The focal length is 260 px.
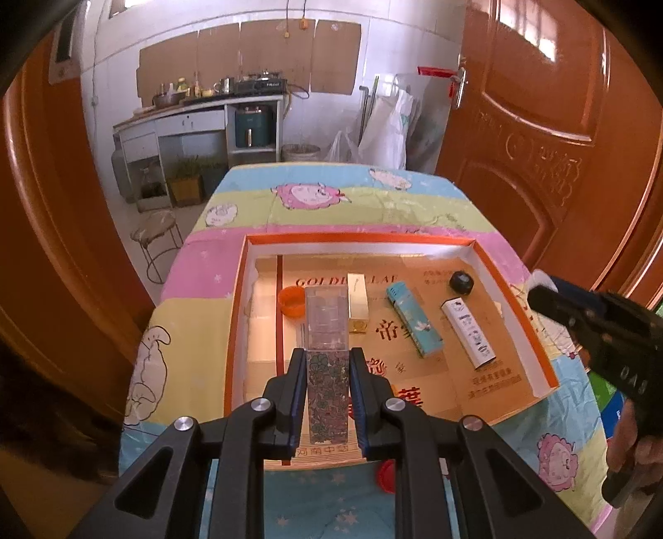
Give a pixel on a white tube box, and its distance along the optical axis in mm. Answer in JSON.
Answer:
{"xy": [468, 334], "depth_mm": 220}

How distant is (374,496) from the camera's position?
0.135 m

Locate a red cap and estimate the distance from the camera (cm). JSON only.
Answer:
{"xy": [388, 477], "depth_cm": 13.9}

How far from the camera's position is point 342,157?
1167 mm

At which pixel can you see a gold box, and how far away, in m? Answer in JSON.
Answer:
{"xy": [357, 302], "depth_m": 0.227}

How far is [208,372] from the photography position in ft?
0.618

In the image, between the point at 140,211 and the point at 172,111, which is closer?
the point at 172,111

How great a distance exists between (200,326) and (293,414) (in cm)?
17.8

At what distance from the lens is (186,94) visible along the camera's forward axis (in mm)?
1123

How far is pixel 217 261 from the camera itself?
0.919 feet

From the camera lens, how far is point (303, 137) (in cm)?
172.9

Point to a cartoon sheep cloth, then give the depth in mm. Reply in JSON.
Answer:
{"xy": [332, 195], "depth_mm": 419}

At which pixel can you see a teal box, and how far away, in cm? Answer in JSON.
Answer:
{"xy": [413, 318], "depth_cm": 22.8}

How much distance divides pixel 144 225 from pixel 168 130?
0.737m

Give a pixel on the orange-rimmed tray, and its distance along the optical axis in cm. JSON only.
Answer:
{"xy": [361, 239], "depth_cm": 29.0}

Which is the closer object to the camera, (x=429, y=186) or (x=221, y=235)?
(x=221, y=235)

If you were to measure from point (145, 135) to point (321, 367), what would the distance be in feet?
6.205

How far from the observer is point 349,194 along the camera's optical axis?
42.5 cm

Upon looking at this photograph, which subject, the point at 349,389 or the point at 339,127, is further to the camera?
the point at 339,127

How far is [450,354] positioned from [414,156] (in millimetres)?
1561

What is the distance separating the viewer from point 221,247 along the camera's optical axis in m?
0.299

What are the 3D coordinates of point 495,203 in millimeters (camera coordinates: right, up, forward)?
(541, 282, 666)

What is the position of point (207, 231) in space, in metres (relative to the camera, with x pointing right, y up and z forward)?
(-0.169, 0.081, 0.320)
